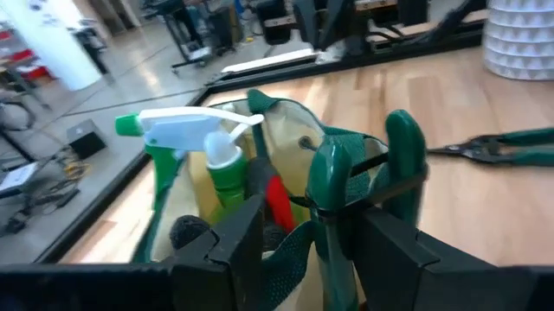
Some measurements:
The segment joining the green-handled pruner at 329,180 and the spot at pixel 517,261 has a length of 0.22 m.
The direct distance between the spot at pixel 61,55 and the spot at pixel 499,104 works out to 6.16 m.
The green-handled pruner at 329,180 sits 0.09 m from the camera.
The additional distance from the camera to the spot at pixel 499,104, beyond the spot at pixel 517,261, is 0.15 m.
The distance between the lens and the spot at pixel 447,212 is 0.26 m.
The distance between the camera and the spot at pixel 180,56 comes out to 4.85 m.
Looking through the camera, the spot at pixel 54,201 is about 2.55 m away.
